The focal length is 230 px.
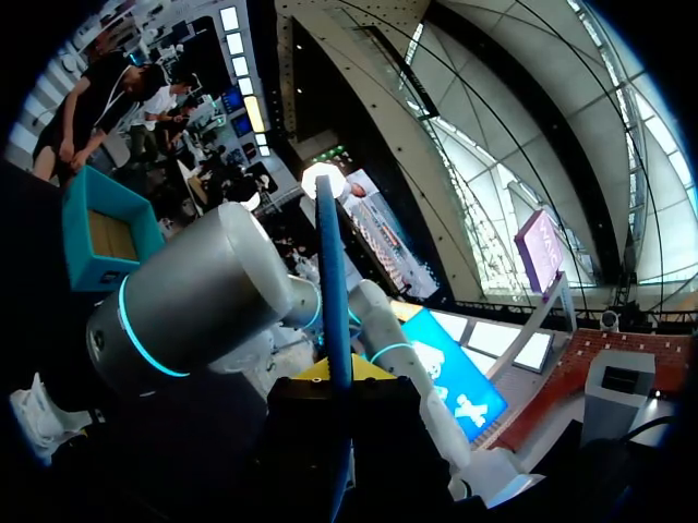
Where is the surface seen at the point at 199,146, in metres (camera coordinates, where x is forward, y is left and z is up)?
(2.756, 2.366, 1.920)

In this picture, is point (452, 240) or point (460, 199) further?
point (452, 240)

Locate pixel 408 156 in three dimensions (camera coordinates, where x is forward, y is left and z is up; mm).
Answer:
(5185, -1536, 2770)

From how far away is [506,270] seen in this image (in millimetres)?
4352

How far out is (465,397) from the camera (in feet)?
4.079

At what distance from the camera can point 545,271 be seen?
1560mm

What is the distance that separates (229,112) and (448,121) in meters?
5.523

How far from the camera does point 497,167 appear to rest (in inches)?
144.31

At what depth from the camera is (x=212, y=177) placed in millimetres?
2009

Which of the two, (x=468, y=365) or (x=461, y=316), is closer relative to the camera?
(x=468, y=365)

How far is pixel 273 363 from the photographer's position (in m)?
1.291

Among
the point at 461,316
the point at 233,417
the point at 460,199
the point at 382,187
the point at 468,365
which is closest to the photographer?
the point at 233,417

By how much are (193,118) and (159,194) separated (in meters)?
3.101

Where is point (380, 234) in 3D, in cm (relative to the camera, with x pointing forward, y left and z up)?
(626.9, -90.3, 87.6)

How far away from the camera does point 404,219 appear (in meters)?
6.250

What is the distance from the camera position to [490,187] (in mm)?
4122

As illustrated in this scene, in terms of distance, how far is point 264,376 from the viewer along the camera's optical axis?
120.6 cm

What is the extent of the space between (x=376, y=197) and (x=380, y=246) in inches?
54.18

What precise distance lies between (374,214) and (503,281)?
3831 mm

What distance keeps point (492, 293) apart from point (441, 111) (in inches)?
176.61

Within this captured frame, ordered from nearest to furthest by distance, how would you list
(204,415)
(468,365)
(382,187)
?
(204,415), (468,365), (382,187)

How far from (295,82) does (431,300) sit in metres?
7.726

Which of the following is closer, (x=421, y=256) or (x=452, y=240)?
(x=452, y=240)
